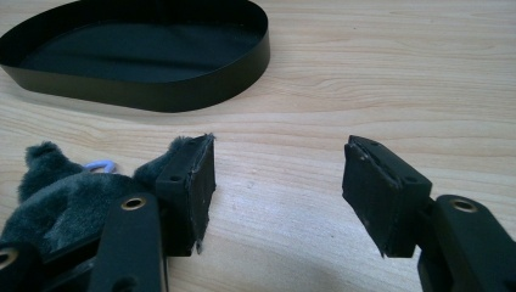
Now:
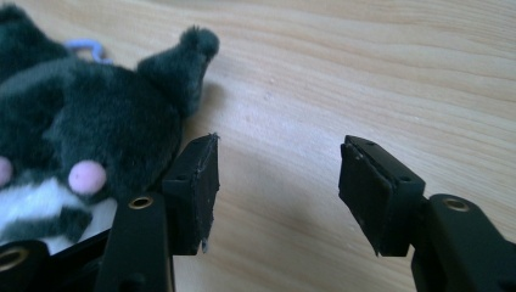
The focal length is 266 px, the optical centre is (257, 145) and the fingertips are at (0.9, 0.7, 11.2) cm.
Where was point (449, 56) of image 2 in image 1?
[413, 126]
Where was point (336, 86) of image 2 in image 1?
[312, 167]
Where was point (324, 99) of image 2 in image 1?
[302, 180]
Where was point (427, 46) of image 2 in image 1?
[391, 121]
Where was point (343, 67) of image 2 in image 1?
[317, 150]
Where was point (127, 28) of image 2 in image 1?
[135, 147]
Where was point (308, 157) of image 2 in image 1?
[293, 237]
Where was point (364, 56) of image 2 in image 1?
[335, 138]
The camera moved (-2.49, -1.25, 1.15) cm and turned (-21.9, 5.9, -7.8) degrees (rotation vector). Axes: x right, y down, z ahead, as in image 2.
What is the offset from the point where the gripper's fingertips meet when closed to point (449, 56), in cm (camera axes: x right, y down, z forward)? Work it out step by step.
Same point in image 1: (413, 126)
Lens distortion: small
Corrected for the turn = (413, 126) rotated by (21.9, -5.9, 7.8) degrees = (398, 42)
Disparity in x = 398 − 449 = -51 px
Pixels from centre = 398 − 257 = 141 px
Depth = (focal length × move right − pixels from centre × move ahead) / disparity = (266 × (-2.49) − 141 × 1.15) / (-51) = (-662.34 − 162.15) / (-51) = -824.49 / (-51) = 16.2 cm
Right of the camera ≈ 11.9 cm
Down from the camera ≈ -5.5 cm
Offset = (right, down, depth) − fingertips = (11.9, -5.5, 16.2) − (0.9, 0.7, 11.2) = (11.0, -6.2, 5.0) cm
Is that point where the fingertips would close? no
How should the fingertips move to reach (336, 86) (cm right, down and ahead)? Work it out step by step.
Same point in image 1: (312, 167)
Lens distortion: small
Corrected for the turn = (312, 167) rotated by (21.9, -5.9, 7.8) degrees = (289, 69)
Disparity in x = 289 − 336 = -47 px
Pixels from centre = 289 − 257 = 32 px
Depth = (focal length × move right − pixels from centre × move ahead) / disparity = (266 × (-2.49) − 32 × 1.15) / (-47) = (-662.34 − 36.8) / (-47) = -699.14 / (-47) = 14.9 cm
Right of the camera = (x − centre x) × depth / focal length = (336 − 257) × 14.9 / 266 = 4.4 cm
Down from the camera = (y − centre y) × depth / focal length = (86 − 145) × 14.9 / 266 = -3.3 cm
Offset = (right, down, depth) − fingertips = (4.4, -3.3, 14.9) − (0.9, 0.7, 11.2) = (3.5, -4.0, 3.7) cm
Is that point where the fingertips would close? no
